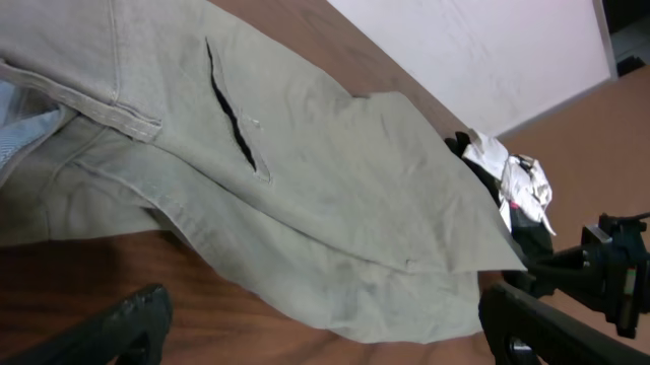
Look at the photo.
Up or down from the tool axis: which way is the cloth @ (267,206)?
down
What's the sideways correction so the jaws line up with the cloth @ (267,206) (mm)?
43 mm left
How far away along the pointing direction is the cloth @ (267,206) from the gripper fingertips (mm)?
138 mm
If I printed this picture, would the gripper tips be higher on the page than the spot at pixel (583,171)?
no
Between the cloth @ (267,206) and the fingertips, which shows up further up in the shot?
the cloth @ (267,206)
